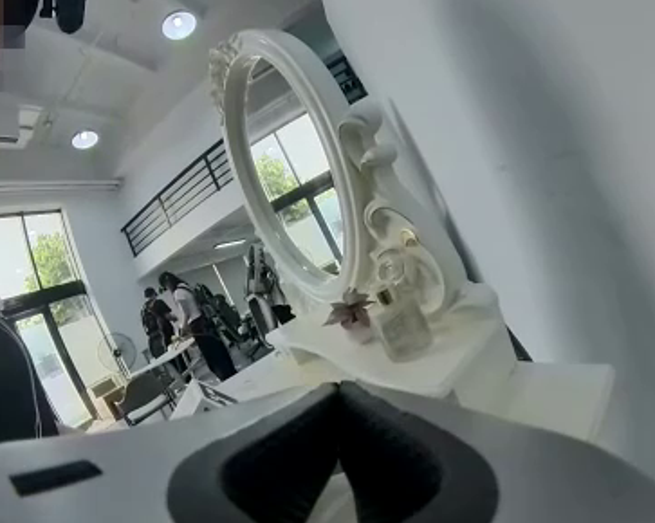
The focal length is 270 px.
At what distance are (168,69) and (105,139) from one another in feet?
7.24

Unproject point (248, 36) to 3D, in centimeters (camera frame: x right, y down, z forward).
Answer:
(-16.4, -44.5, 43.9)

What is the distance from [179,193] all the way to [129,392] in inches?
143.03

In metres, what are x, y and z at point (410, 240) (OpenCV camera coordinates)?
(0.112, -0.028, 0.358)

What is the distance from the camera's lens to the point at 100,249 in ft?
15.46

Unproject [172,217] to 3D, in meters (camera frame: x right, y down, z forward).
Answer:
(-3.049, -0.846, 4.944)

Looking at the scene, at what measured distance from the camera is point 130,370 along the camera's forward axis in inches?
177.99

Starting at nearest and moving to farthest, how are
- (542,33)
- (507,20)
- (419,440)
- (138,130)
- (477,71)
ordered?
(419,440), (542,33), (507,20), (477,71), (138,130)

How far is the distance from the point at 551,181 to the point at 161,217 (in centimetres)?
600.0

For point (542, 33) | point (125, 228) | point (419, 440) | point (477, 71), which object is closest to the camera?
point (419, 440)

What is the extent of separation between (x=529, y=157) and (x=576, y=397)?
18.47 inches

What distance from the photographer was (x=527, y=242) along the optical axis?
66.8 cm

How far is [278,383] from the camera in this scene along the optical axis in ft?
2.31

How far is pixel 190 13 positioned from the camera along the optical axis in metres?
2.83

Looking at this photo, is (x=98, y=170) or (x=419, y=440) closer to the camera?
(x=419, y=440)

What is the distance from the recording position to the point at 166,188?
15.741 feet

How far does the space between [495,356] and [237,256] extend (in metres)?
6.07

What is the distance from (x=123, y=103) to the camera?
4199 mm

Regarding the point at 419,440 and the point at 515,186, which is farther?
the point at 515,186

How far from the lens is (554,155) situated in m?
0.37

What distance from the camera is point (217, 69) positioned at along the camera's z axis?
58.1 centimetres

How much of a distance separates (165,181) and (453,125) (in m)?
5.47

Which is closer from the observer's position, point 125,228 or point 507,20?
point 507,20
